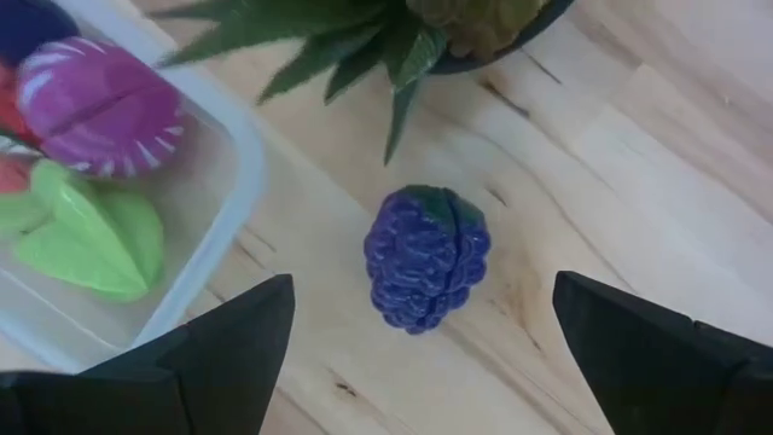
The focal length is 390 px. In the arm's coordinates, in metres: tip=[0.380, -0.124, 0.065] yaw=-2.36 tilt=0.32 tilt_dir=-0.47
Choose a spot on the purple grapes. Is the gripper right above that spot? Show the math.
Purple grapes: pixel (425, 256)
Going straight down, the gripper lands at: (427, 267)
Gap right in the picture ≈ -0.001 m
Gap up in the picture ≈ 0.004 m
Picture right, in the arm's axes = (cos(yaw), sin(yaw)) = (cos(-2.36), sin(-2.36)) = (-0.710, -0.704)
Picture up, in the arm's axes = (-sin(yaw), cos(yaw)) = (0.704, -0.710)
Move = gap right × picture right + gap up × picture up = -0.001 × (-0.710, -0.704) + 0.004 × (0.704, -0.710) = (0.004, -0.002) m
Target = tip + move = (0.380, -0.124) + (0.004, -0.002) = (0.384, -0.126) m
Distance to move = √(0.004² + (-0.002)²) = 0.004 m
Lined up (within 0.02 m)? 0.004 < 0.02, so yes
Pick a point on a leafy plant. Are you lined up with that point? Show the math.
Leafy plant: pixel (361, 35)
Going straight down, the gripper lands at: (427, 267)
Gap right in the picture ≈ -0.019 m
Gap up in the picture ≈ 0.069 m
Picture right, in the arm's axes = (cos(yaw), sin(yaw)) = (cos(-2.36), sin(-2.36)) = (-0.710, -0.704)
Picture up, in the arm's axes = (-sin(yaw), cos(yaw)) = (0.704, -0.710)
Move = gap right × picture right + gap up × picture up = -0.019 × (-0.710, -0.704) + 0.069 × (0.704, -0.710) = (0.062, -0.036) m
Target = tip + move = (0.380, -0.124) + (0.062, -0.036) = (0.442, -0.160) m
Distance to move = √(0.062² + (-0.036)²) = 0.072 m
Lined up (within 0.02 m)? 0.072 ≥ 0.02, so no
